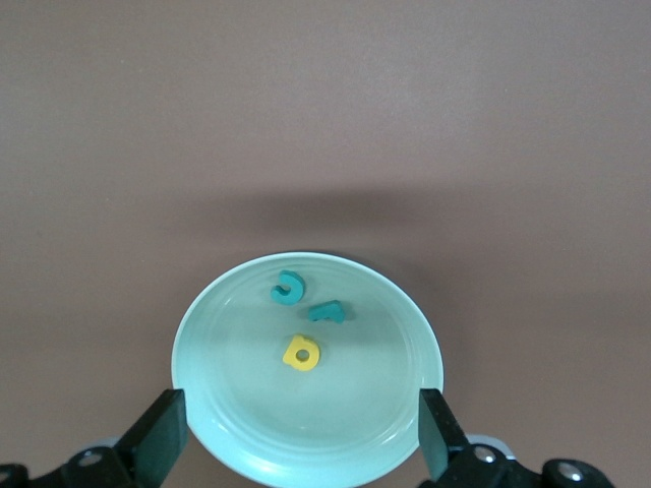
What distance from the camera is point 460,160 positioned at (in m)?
0.263

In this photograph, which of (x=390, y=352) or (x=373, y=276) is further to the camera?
(x=390, y=352)

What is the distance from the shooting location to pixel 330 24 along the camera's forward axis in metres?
0.246

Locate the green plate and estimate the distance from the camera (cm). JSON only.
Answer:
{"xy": [245, 428], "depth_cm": 31.3}

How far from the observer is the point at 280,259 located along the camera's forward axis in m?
0.264

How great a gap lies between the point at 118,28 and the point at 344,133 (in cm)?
16.1

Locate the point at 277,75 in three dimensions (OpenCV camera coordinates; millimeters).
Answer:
(-33, -112, 255)

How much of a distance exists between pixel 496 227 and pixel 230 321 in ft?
0.662

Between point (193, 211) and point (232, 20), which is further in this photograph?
point (193, 211)

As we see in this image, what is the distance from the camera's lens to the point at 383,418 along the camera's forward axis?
30.5cm

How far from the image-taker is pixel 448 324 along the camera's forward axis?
0.959ft

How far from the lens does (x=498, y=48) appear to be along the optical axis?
0.245m

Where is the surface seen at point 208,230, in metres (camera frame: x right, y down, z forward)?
(-0.087, -0.013, 0.283)

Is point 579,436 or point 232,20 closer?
point 232,20

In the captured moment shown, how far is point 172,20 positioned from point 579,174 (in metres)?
0.285

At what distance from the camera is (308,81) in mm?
255

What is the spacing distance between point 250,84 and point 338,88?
0.188 feet

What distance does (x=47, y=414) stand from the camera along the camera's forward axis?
33.0 centimetres
